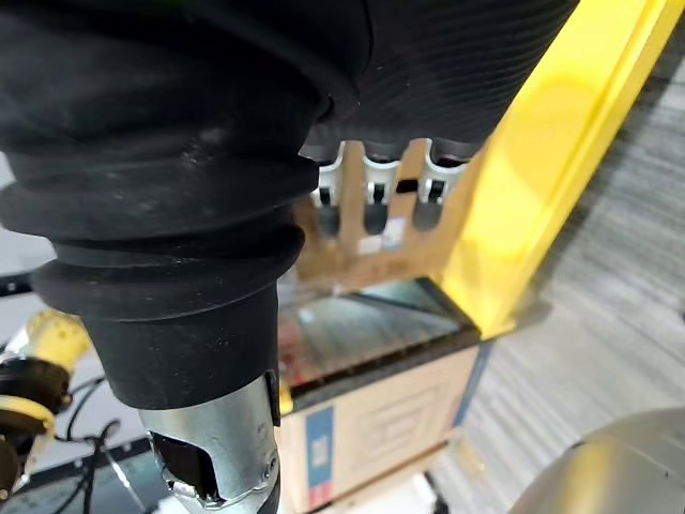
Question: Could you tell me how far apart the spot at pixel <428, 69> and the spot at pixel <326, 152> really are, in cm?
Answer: 5.5 cm

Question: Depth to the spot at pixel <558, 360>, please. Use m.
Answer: 0.715 m

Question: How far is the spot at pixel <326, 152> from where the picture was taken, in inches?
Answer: 4.7 in

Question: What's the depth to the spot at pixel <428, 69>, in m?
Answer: 0.068 m

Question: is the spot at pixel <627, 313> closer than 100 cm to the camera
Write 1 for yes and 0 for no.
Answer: 1

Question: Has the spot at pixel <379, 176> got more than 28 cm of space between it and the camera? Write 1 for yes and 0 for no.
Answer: 0

